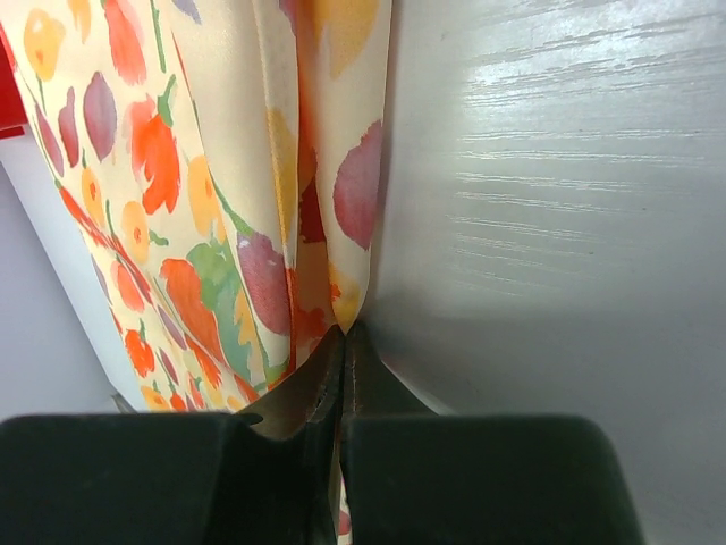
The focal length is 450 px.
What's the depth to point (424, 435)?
about 1.3 inches
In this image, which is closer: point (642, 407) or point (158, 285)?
point (642, 407)
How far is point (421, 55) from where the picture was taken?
about 3.5 inches
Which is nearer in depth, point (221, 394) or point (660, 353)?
point (660, 353)
